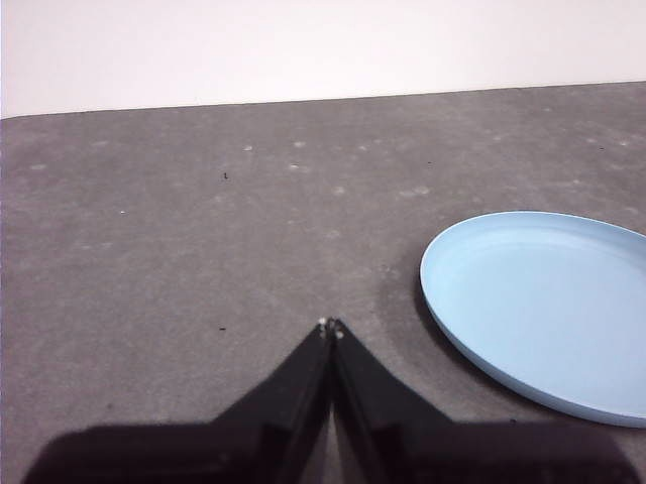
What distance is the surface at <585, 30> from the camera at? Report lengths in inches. 31.7 inches
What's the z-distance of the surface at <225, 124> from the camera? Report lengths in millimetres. 659 millimetres
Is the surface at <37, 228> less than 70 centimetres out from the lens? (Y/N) Y
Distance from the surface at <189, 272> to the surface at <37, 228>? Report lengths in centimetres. 16.6 centimetres
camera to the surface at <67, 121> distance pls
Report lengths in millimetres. 663 millimetres
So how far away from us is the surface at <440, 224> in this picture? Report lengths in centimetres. 42.3 centimetres
